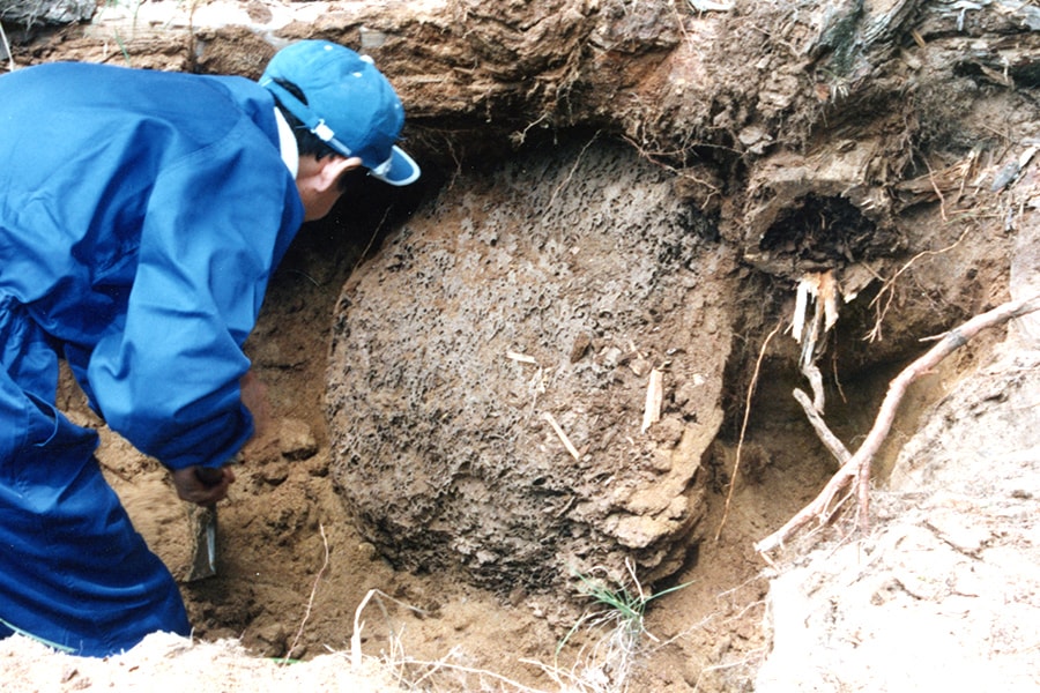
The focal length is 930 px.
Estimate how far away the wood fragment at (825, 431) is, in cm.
201.8
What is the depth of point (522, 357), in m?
2.531
